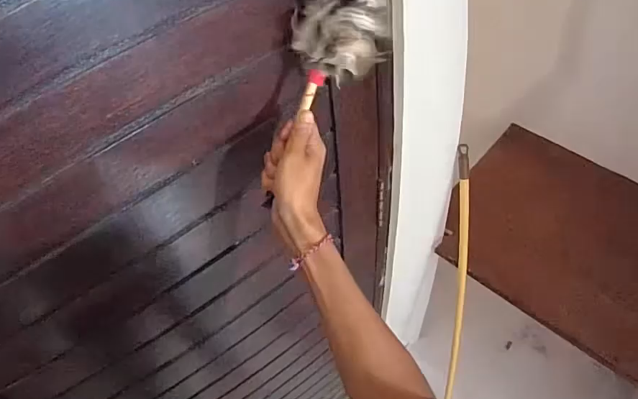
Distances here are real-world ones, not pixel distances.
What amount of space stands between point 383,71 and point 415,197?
34.5 cm

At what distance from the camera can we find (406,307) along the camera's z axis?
4.269 feet

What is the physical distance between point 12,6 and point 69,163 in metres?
0.169

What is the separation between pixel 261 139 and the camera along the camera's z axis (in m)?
0.556

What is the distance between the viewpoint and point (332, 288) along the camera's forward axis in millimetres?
463

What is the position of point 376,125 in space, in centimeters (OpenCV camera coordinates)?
(9.5, -12.0, 71.7)

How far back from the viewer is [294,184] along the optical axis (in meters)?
0.471

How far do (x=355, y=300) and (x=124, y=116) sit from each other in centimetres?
30.1

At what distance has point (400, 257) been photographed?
1.040 metres

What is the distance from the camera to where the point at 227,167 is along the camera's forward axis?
547 mm

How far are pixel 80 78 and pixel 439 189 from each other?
0.824 m

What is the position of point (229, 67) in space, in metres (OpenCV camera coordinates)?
(-0.098, -0.144, 0.461)

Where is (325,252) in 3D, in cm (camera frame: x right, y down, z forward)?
(0.7, 5.7, 47.2)

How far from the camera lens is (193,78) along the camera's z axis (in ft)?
1.439

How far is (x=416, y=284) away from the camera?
1248 millimetres

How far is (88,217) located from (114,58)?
0.186m

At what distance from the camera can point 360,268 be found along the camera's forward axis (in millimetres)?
969
